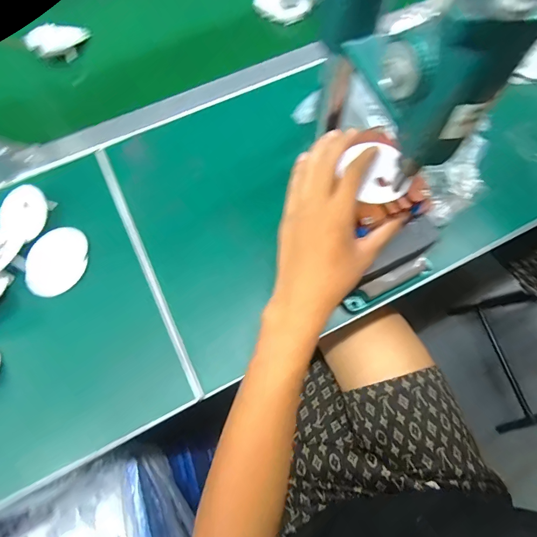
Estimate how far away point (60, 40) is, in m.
0.51
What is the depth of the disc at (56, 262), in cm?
38.6
